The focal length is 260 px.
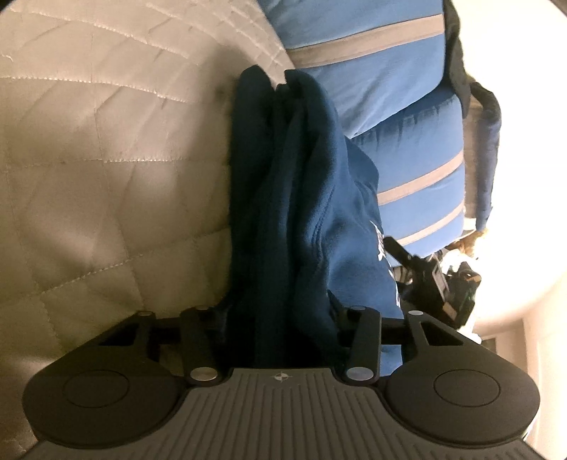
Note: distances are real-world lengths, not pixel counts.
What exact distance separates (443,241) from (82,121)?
1.006 metres

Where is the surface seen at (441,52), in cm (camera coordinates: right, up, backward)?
(31.7, 36.7, -35.0)

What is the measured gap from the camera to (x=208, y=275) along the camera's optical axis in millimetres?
141

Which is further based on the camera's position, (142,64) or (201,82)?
(201,82)

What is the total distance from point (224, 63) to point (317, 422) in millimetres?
247

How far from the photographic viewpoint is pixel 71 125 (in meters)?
0.073

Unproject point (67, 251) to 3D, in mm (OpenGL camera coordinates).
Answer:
(-76, -5, -71)

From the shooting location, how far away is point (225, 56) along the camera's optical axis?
0.637 feet

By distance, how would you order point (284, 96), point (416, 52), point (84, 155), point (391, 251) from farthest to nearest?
point (416, 52)
point (391, 251)
point (284, 96)
point (84, 155)

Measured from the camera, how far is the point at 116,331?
0.079m

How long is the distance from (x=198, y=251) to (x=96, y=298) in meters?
0.065

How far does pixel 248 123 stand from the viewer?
0.605 ft

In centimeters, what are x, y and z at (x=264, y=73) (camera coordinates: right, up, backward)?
(-1.6, 15.2, -21.0)

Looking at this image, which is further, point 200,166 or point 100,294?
point 200,166

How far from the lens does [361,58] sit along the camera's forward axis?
13.46 inches

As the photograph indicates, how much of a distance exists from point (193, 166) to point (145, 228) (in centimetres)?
5.3

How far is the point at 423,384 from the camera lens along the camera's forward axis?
0.053 m

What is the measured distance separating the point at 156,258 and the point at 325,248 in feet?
0.272

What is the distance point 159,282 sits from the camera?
10.9 centimetres

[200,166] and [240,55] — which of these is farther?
[240,55]

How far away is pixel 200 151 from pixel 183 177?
0.086 feet

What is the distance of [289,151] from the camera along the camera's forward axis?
0.152 m

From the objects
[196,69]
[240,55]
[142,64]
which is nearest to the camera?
[142,64]
